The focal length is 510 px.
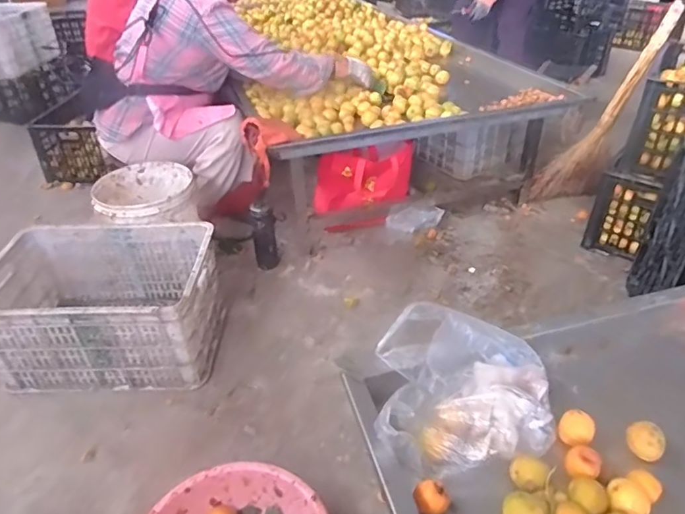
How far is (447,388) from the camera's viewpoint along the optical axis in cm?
64.9

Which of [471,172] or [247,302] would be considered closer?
[247,302]

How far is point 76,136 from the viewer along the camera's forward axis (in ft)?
7.16

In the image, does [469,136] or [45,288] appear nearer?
[45,288]

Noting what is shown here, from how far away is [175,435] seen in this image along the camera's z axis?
1.14 meters

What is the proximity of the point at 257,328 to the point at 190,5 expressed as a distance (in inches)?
38.84

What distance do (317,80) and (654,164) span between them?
1027 millimetres

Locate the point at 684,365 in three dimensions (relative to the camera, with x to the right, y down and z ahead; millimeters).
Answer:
(514, 163, 767)

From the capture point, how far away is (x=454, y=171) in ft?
6.92

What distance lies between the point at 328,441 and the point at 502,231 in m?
1.03

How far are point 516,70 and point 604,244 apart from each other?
825mm

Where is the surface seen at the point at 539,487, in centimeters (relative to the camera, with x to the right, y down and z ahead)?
(22.8, 26.7, 59.1)

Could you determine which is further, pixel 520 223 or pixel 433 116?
pixel 520 223

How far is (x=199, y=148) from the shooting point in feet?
5.34

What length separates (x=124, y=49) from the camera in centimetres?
155.5

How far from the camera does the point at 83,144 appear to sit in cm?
219.9

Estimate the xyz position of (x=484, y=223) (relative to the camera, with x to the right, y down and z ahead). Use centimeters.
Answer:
(51.0, -11.9, 183.5)

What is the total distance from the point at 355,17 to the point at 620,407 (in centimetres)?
240.5

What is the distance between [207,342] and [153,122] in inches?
29.82

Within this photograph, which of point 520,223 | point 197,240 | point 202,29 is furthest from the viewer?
point 520,223

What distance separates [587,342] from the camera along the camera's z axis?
31.84 inches

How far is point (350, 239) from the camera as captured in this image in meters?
1.75

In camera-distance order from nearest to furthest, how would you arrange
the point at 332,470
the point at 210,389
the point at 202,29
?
the point at 332,470
the point at 210,389
the point at 202,29
